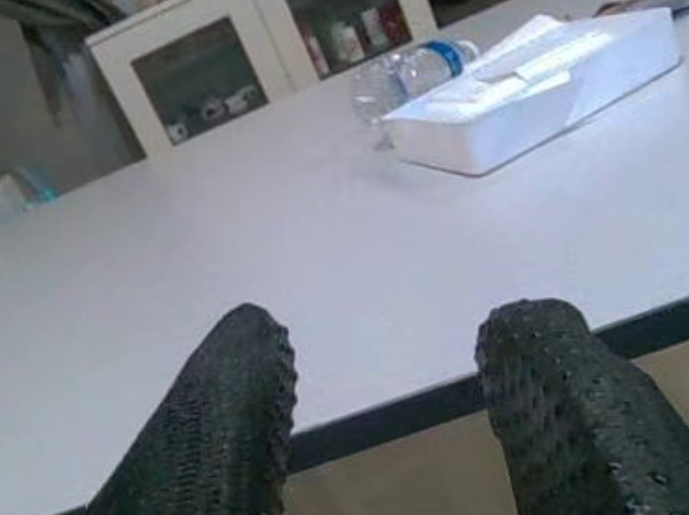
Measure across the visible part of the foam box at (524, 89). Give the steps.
True span: about 17.3 cm
Endpoints: (403, 160), (662, 10)
Apparent span = sqrt((662 - 403)^2 + (160 - 10)^2) = 299 px
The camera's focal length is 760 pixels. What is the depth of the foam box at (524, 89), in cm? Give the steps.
Distance from the camera = focal length * true span / apparent span = 760 * 17.3 / 299 = 44.0 cm
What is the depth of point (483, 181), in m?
0.410
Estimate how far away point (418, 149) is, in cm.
45.9
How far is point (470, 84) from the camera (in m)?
0.463
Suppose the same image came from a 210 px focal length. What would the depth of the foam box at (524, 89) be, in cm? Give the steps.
Distance from the camera = focal length * true span / apparent span = 210 * 17.3 / 299 = 12.2 cm
